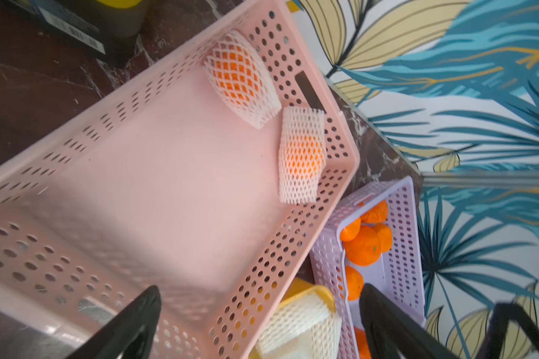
fingertips to the pink basket located at (x=165, y=173) (cm): 19.5
